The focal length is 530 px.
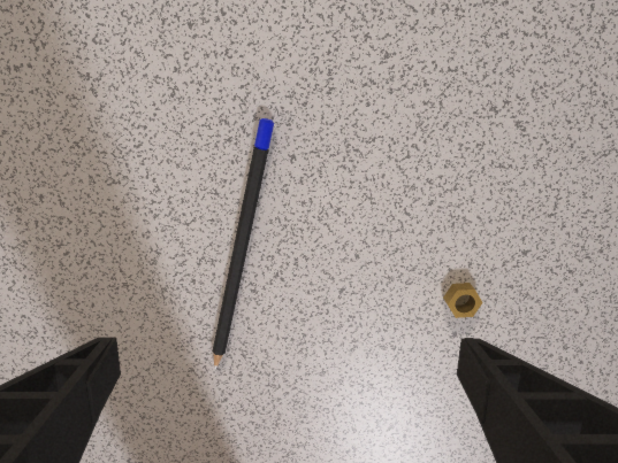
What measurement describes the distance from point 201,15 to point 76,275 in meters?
0.14

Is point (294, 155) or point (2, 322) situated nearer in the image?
point (294, 155)

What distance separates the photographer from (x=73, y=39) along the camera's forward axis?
23.4 centimetres

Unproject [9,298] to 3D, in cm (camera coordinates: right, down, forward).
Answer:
(-15.5, 3.5, 27.3)

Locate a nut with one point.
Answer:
(466, 307)

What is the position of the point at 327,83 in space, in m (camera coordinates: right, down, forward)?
(0.008, -0.068, 0.246)

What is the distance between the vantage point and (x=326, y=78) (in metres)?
0.24

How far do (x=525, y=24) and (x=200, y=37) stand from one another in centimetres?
14.5

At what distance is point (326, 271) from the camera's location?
0.28 metres

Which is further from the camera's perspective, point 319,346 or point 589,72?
point 319,346

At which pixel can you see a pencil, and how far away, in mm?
(242, 237), 261 mm

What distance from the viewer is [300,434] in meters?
0.31

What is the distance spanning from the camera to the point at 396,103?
9.86 inches

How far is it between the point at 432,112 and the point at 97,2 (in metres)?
0.16

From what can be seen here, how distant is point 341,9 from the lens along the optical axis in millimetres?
236

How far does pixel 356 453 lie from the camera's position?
1.042ft

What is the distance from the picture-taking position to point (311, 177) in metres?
0.26

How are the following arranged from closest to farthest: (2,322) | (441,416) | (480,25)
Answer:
(480,25)
(2,322)
(441,416)

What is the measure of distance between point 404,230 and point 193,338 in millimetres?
126
